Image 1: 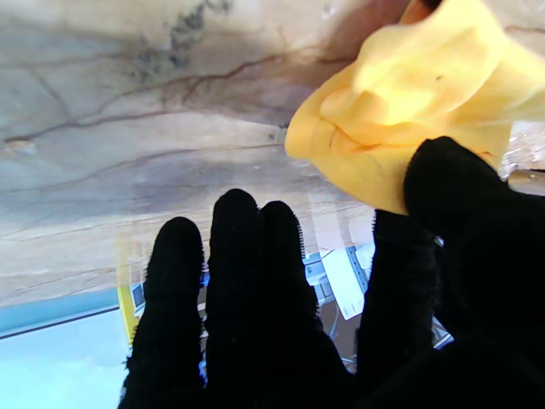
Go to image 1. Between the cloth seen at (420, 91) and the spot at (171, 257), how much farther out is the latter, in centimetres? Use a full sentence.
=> Subtracting the depth of the cloth seen at (420, 91) from that of the spot at (171, 257) gives 2 cm.
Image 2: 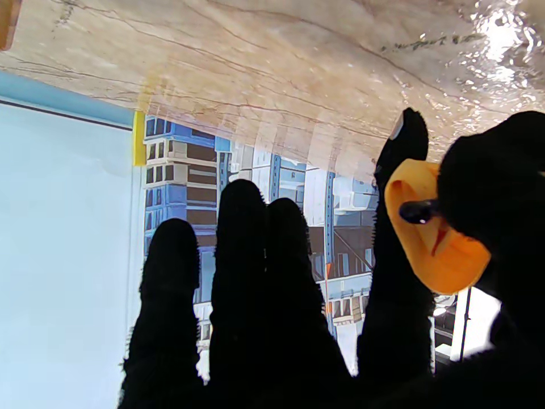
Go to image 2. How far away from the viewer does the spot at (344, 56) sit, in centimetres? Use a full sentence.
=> Seen from the camera, the spot at (344, 56) lies at a depth of 17 cm.
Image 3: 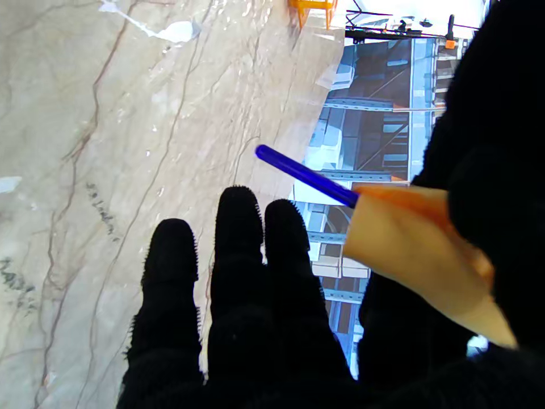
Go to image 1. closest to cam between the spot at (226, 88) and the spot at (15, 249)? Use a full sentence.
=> Comparing the spot at (226, 88) with the spot at (15, 249), the nearer to the camera is the spot at (226, 88).
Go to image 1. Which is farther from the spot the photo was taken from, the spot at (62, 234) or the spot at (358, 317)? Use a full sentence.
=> Seen from the camera, of the spot at (62, 234) and the spot at (358, 317) the further one is the spot at (358, 317).
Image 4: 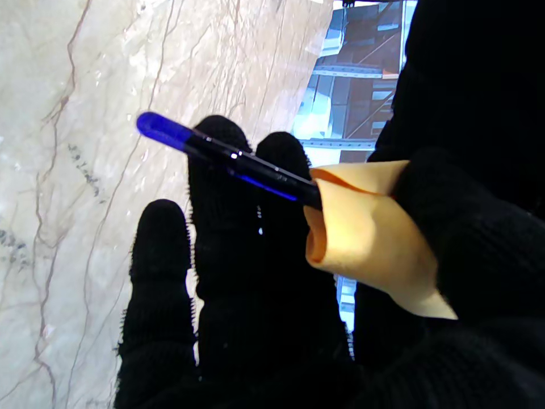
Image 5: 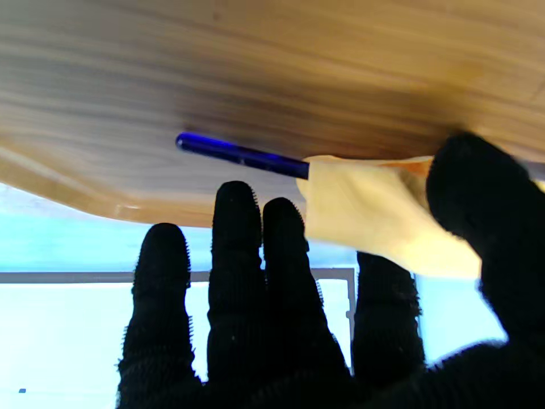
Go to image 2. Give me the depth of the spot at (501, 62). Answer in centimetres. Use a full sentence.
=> Relative to the camera, the spot at (501, 62) sits at a depth of 15 cm.
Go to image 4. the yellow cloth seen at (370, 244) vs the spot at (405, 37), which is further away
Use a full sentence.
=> In terms of distance to the camera, between the yellow cloth seen at (370, 244) and the spot at (405, 37) the larger belongs to the spot at (405, 37).
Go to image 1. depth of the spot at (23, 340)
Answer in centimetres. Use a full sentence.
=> Looking through the camera, the spot at (23, 340) is about 31 cm away.
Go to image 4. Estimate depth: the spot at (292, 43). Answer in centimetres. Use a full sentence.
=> The estimated depth of the spot at (292, 43) from the camera is 54 cm.
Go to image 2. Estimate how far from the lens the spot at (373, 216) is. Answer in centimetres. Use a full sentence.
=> The spot at (373, 216) sits 73 cm from the camera.
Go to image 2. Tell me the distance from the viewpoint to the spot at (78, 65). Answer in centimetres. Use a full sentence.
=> Measured from the camera, the spot at (78, 65) is 26 cm away.
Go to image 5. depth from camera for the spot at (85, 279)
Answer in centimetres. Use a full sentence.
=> The spot at (85, 279) is at a depth of 35 cm.
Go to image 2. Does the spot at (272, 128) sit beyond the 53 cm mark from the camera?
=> no
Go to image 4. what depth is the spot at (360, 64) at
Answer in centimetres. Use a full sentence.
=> The camera depth at the spot at (360, 64) is 73 cm.
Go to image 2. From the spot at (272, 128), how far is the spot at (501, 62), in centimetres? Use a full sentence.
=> The actual distance between the spot at (272, 128) and the spot at (501, 62) is close to 24 cm.
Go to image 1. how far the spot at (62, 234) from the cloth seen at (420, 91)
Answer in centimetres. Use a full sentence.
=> The segment joining the spot at (62, 234) and the cloth seen at (420, 91) has a length of 18 cm.
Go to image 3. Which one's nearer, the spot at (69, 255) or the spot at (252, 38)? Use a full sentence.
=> Of the spot at (69, 255) and the spot at (252, 38), the camera is closer to the spot at (69, 255).
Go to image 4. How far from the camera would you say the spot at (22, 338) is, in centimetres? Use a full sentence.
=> The spot at (22, 338) has a depth from the camera of 18 cm.
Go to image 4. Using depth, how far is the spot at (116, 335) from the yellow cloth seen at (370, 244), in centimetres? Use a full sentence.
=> In the real scene, the spot at (116, 335) and the yellow cloth seen at (370, 244) are separated by 25 cm, point to point.
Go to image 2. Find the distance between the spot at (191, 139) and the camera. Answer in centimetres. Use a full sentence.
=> The range from the camera to the spot at (191, 139) is 44 cm.
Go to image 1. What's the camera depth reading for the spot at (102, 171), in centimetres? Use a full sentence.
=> The range from the camera to the spot at (102, 171) is 12 cm.
